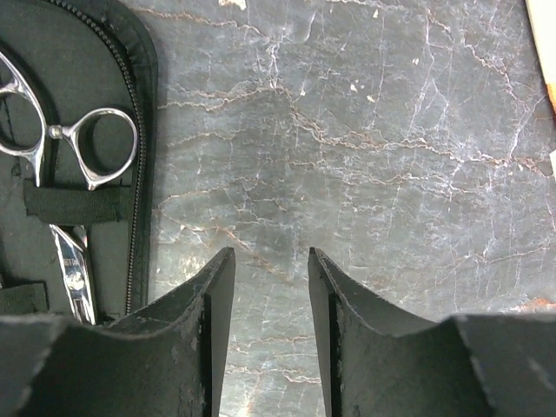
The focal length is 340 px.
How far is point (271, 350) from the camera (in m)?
0.199
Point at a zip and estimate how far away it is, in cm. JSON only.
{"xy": [137, 110], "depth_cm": 12.8}
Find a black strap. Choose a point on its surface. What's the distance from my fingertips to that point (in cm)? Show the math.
Where the fingertips would meet: pixel (272, 256), depth ≈ 14.9 cm
Black strap: pixel (58, 206), depth ≈ 13.7 cm
Forward = object depth − fingertip depth = 13.7 − 14.9 = -1.2 cm
Right of the fingertips ≈ -8.7 cm
Down from the fingertips ≈ -2.2 cm
Straight-line distance = √(forward² + right² + down²) = √((-1.2)² + (-8.7)² + (-2.2)²) = 9.1 cm
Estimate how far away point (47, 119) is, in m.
0.130
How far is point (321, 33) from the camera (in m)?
0.151
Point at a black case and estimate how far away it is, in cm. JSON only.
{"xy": [85, 52], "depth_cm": 13.0}
